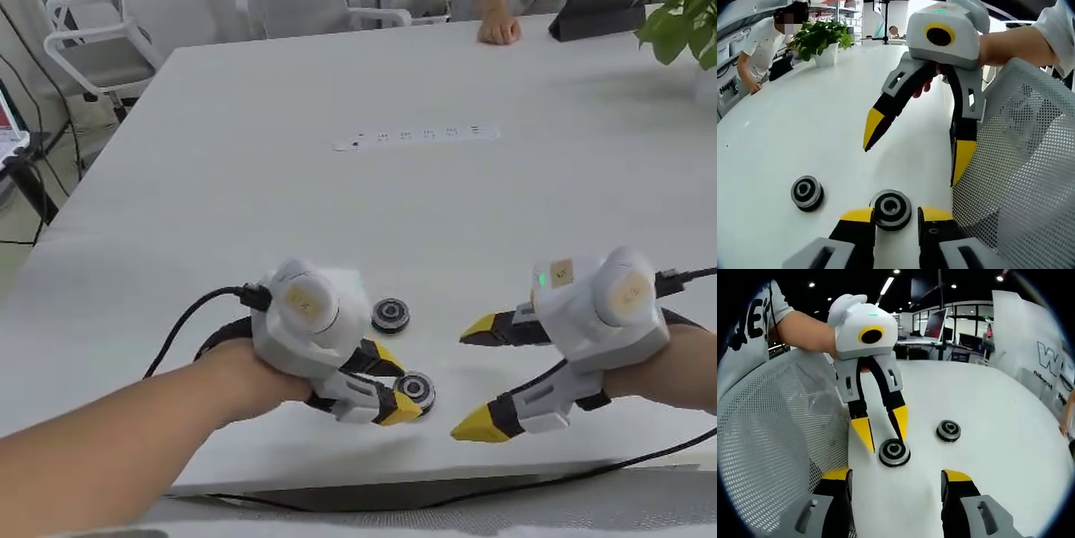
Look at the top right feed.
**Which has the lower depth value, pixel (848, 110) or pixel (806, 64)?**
Pixel (848, 110)

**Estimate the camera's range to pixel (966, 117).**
About 12.8 centimeters

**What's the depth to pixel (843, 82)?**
About 42.2 centimeters

